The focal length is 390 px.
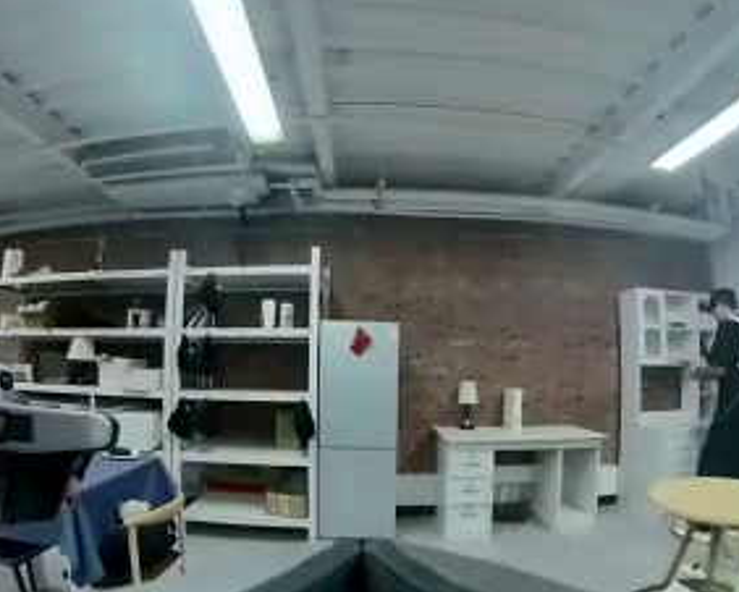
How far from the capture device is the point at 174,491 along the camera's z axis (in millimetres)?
1547

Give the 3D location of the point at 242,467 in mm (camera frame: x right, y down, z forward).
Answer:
(-1014, 1346, 2857)

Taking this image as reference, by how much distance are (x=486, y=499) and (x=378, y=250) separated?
2.145 meters

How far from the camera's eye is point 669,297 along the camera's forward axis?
309.1cm

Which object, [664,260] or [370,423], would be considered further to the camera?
[664,260]

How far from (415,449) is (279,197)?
93.57 inches

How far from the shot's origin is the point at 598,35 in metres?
1.796

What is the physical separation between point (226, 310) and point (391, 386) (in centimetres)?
156.7

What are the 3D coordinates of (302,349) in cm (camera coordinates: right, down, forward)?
(-53.3, 42.4, 309.8)

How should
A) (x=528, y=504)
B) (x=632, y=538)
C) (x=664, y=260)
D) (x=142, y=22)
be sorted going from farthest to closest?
(x=664, y=260)
(x=528, y=504)
(x=632, y=538)
(x=142, y=22)

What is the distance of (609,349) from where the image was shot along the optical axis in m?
3.250

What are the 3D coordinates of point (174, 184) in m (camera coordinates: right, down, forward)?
(-1.484, -0.883, 2.851)

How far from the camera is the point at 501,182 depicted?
11.727ft

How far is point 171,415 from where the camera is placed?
2.381 m

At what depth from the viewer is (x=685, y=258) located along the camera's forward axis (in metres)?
3.456

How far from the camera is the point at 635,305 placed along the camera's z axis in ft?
10.090

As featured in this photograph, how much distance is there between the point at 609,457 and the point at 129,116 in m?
4.742

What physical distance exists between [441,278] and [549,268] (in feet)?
3.254

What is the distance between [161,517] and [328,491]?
1.426m

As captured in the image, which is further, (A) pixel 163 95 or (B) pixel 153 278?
(B) pixel 153 278

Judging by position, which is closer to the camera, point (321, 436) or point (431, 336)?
point (321, 436)

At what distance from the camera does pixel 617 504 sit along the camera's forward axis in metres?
2.884

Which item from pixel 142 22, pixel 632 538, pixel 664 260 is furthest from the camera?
pixel 664 260
